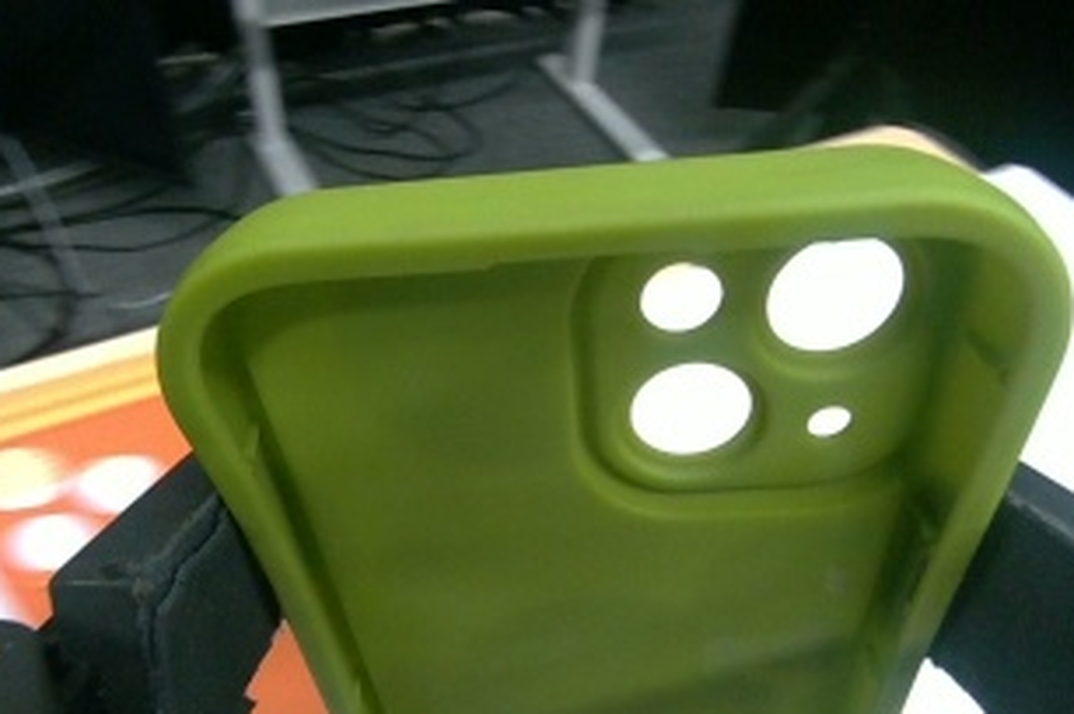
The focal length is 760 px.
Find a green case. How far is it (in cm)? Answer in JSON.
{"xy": [613, 621], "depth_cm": 9.2}
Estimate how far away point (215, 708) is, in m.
0.075
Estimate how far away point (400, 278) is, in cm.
6.7
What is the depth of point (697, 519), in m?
0.083
